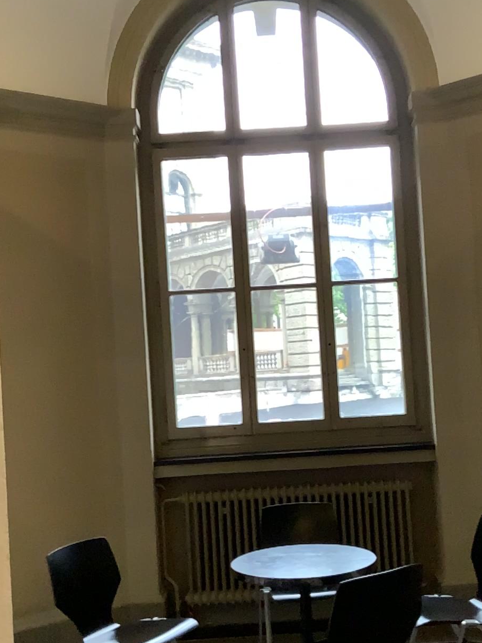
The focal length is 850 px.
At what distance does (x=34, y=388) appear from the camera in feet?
16.0

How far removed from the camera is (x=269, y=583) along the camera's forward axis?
11.7 ft

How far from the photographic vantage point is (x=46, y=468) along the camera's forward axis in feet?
16.0

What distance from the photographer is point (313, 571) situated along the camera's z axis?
11.7 feet

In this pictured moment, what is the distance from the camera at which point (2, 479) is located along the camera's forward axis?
8.54 ft
